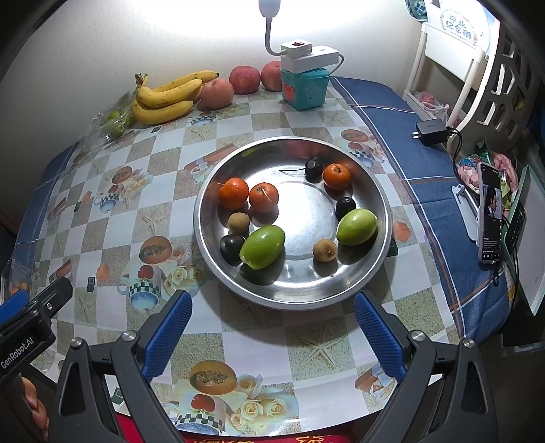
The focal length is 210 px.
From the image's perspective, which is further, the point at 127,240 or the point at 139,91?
the point at 139,91

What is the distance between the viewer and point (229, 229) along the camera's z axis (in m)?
0.255

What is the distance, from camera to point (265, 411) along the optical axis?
0.156 meters

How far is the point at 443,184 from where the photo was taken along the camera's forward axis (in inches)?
11.15

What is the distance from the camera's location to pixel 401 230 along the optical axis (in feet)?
0.811

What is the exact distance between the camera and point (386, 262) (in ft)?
0.755

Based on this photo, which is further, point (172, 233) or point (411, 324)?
point (172, 233)

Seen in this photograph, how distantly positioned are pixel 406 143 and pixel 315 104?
0.204 m

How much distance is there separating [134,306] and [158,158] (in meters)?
0.259

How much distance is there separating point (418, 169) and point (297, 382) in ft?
1.253

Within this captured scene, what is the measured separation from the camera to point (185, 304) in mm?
101

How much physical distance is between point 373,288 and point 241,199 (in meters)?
0.189

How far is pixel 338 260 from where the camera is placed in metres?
0.235

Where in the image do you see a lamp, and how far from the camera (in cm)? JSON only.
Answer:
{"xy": [305, 87], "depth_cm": 31.7}

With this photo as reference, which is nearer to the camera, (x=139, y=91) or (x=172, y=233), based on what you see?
(x=172, y=233)

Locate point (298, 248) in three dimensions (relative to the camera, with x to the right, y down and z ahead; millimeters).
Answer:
(32, 17, 244)

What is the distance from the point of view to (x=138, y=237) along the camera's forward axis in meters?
0.260

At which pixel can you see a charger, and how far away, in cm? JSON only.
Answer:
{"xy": [431, 131], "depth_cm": 29.6}

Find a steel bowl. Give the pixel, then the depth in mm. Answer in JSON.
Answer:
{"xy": [306, 278], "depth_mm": 228}

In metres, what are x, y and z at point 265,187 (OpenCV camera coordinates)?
(-0.007, -0.056, 0.246)
